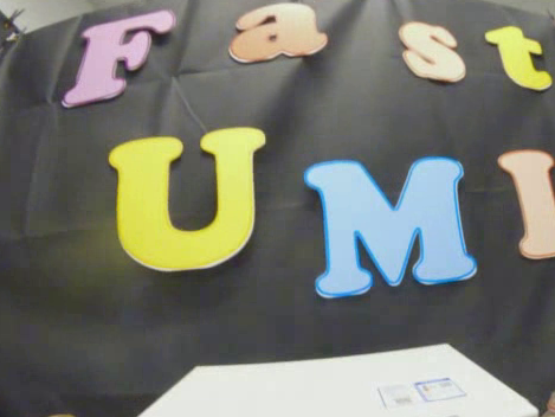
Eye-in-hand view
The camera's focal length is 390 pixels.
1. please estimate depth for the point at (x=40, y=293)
28.4in.
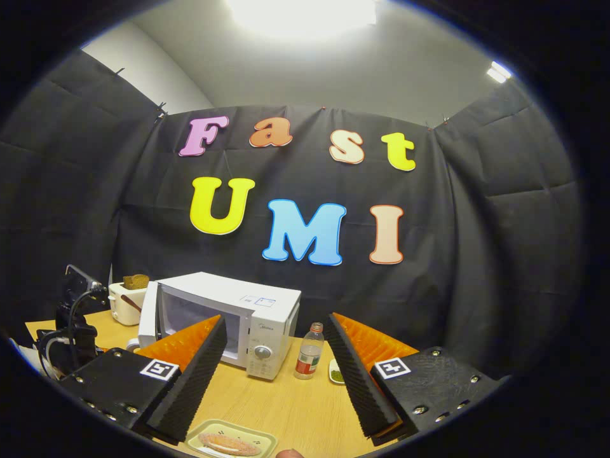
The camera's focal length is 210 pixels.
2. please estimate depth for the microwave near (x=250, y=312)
17.0in.
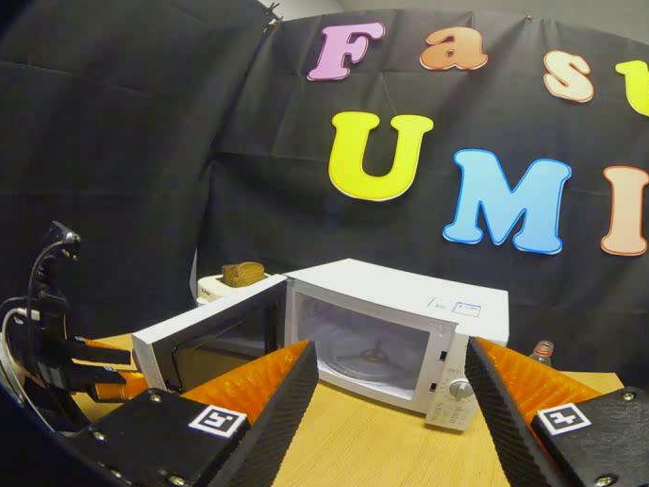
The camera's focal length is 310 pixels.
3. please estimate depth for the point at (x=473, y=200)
31.2in.
